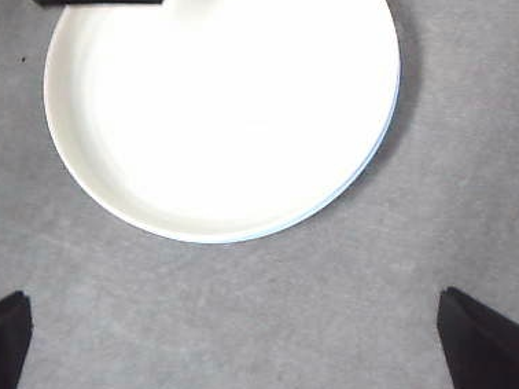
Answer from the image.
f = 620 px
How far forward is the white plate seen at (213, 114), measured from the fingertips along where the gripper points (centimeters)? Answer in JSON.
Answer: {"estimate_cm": 25}
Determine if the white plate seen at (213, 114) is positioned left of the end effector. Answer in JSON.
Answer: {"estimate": true}
